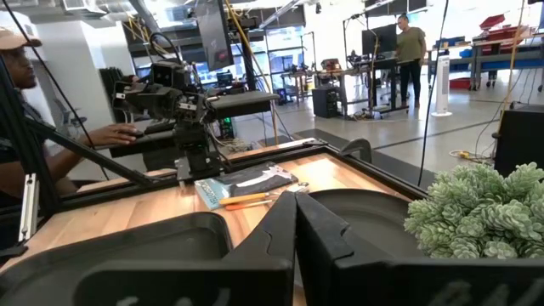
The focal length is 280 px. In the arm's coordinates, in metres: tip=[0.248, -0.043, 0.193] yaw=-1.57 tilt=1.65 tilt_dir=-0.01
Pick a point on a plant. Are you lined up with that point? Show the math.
Plant: pixel (484, 212)
Spot straight below the gripper: below the picture
Error right in the picture ≈ 0.170 m
Error up in the picture ≈ 0.121 m
Picture right, in the arm's axes = (cos(yaw), sin(yaw)) = (cos(-1.57), sin(-1.57)) = (0.001, -1.000)
Picture up, in the arm's axes = (-sin(yaw), cos(yaw)) = (1.000, 0.001)
Move = error right × picture right + error up × picture up = 0.170 × (0.001, -1.000) + 0.121 × (1.000, 0.001) = (0.121, -0.170) m
New position = tip + move = (0.248, -0.043) + (0.121, -0.170) = (0.369, -0.213) m
Length of the move = √(0.121² + (-0.170)²) = 0.209 m
Lined up (within 0.02 m)? 0.209 ≥ 0.02, so no
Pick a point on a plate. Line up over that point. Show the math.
Plate: pixel (360, 212)
Spot straight below the gripper: below the picture
Error right in the picture ≈ 0.122 m
Error up in the picture ≈ 0.330 m
Picture right, in the arm's axes = (cos(yaw), sin(yaw)) = (cos(-1.57), sin(-1.57)) = (0.001, -1.000)
Picture up, in the arm's axes = (-sin(yaw), cos(yaw)) = (1.000, 0.001)
Move = error right × picture right + error up × picture up = 0.122 × (0.001, -1.000) + 0.330 × (1.000, 0.001) = (0.330, -0.122) m
New position = tip + move = (0.248, -0.043) + (0.330, -0.122) = (0.578, -0.165) m
Length of the move = √(0.330² + (-0.122)²) = 0.352 m
Lined up before the move (within 0.02 m)? 0.352 ≥ 0.02, so no
